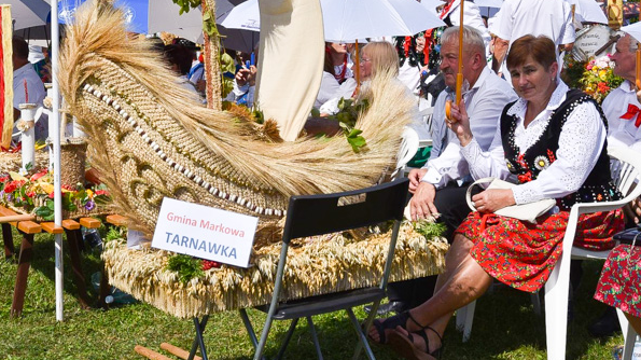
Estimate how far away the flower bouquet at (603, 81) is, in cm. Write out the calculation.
Endpoints: (583, 90), (613, 62)
Real span ~ 24.8 cm
Span in pixels = sqrt((613 - 583)**2 + (90 - 62)**2) = 41 px
Focal length ~ 860 px
Distance = focal length * real span / span in pixels = 860 * 24.8 / 41 = 520.2 cm
